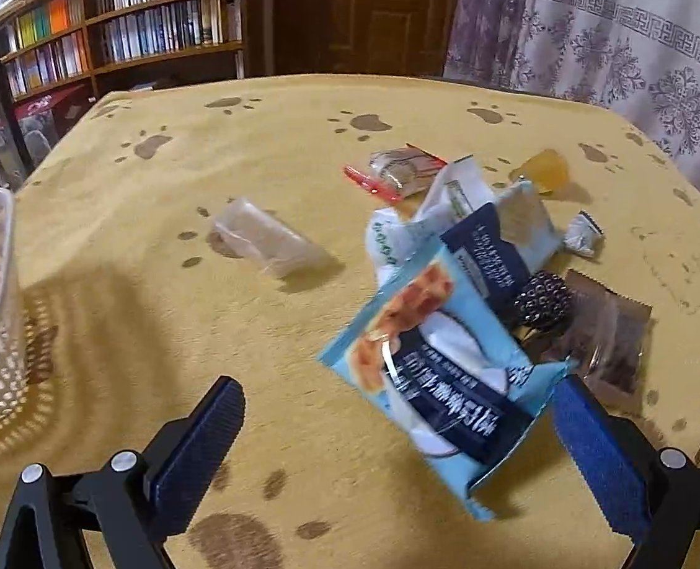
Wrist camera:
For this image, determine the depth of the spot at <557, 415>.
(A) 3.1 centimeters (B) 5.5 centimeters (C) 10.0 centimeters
C
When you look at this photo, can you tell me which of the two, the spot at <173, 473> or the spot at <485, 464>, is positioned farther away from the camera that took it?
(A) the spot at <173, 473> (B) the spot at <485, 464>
B
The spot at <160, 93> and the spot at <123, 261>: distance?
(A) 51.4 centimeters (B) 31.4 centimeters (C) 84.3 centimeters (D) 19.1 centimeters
B
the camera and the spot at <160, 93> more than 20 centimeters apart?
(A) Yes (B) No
A
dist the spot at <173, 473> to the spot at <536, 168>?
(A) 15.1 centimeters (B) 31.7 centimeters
B
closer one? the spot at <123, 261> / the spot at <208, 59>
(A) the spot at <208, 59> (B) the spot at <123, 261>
B
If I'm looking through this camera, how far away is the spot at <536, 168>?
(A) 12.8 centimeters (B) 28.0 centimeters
B
